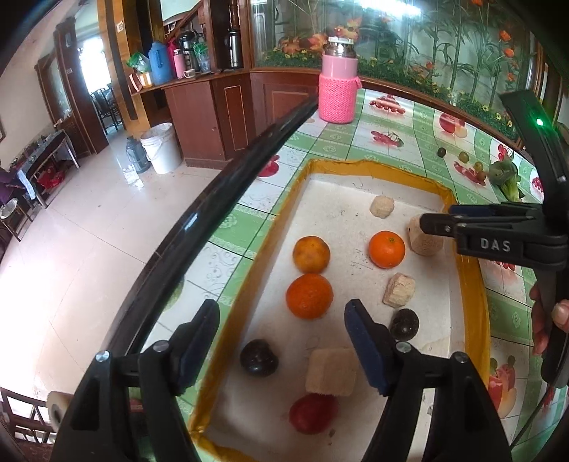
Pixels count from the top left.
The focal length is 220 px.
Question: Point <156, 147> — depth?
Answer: 54.3 in.

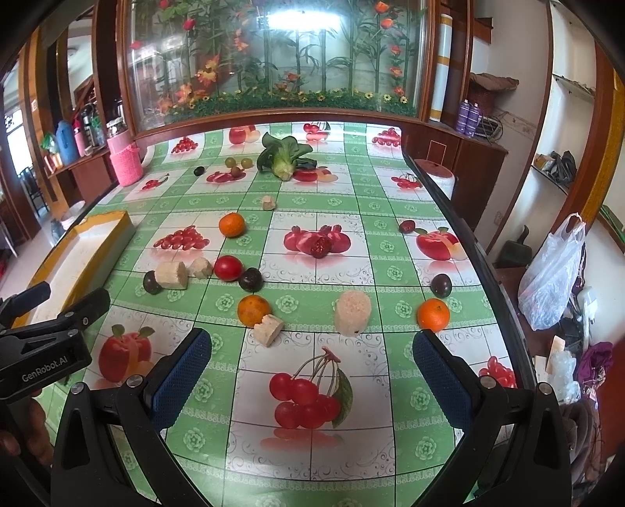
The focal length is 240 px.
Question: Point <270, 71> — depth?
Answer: 39.7 in.

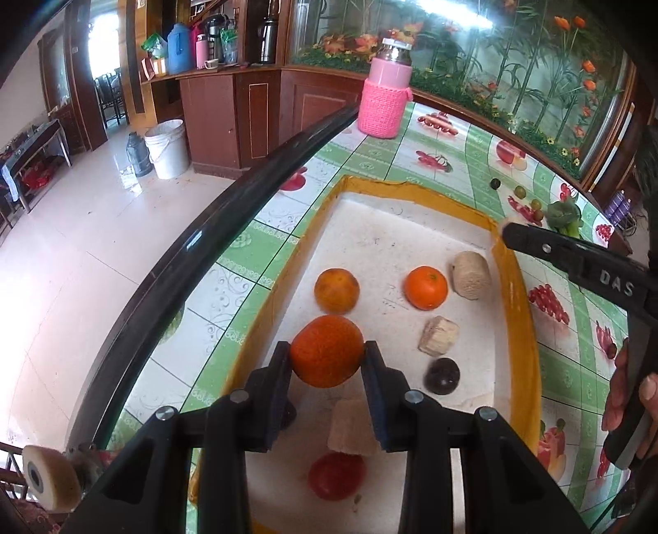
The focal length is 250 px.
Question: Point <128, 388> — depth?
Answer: 5.1 in.

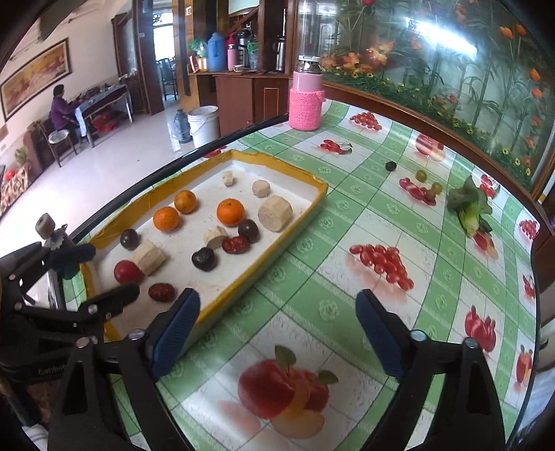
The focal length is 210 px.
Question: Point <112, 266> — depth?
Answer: 8.5 in.

